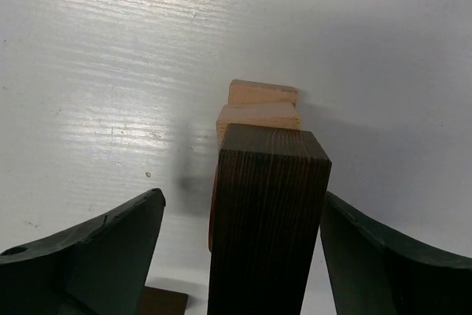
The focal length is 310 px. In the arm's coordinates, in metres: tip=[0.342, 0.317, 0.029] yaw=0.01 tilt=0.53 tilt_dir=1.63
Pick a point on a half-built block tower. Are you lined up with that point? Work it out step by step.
Half-built block tower: at (267, 225)
Going straight down, the gripper lands at: (239, 198)
Offset right in the image ≈ 0.012 m
Offset up in the image ≈ 0.021 m, after correcting for the viewing angle (in raw pixels, the point is below the landing spot)
Image right, in the arm's axes = (cos(yaw), sin(yaw)) = (cos(0.01), sin(0.01)) = (1.000, 0.010)
Image up, in the arm's axes = (-sin(yaw), cos(yaw)) = (-0.010, 1.000)
Move = offset right · image right + offset up · image up = 0.012 · (1.000, 0.010) + 0.021 · (-0.010, 1.000) = (0.012, 0.021) m
Target = tip + move = (0.342, 0.317) + (0.012, 0.021) = (0.354, 0.338) m
Distance to move = √(0.012² + 0.021²) = 0.024 m
Lined up (within 0.02 m)? 0.024 ≥ 0.02, so no
